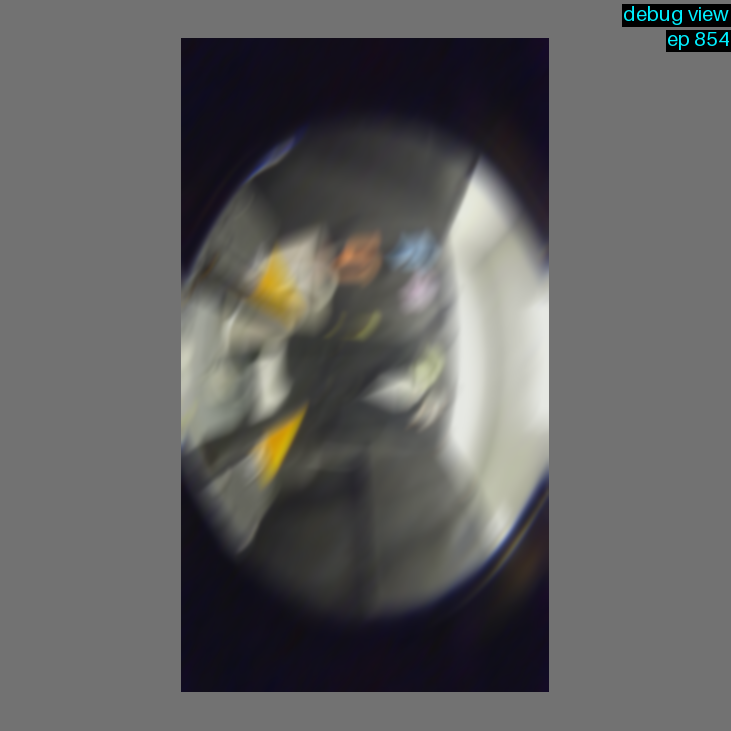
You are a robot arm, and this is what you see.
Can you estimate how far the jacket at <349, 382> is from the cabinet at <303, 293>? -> Roughly 15.9 inches.
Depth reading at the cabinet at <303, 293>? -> Roughly 21.7 inches.
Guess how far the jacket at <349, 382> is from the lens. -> Roughly 23.4 inches.
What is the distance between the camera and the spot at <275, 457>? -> Roughly 3.4 inches.
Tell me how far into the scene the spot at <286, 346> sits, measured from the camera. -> Roughly 23.2 inches.
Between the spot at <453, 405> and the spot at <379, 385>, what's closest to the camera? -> The spot at <379, 385>.
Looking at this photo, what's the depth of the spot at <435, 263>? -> Roughly 39.4 inches.
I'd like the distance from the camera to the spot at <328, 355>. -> Roughly 22.4 inches.
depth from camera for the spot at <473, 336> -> Roughly 49.6 inches.
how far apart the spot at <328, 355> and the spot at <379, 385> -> Roughly 9.9 inches.
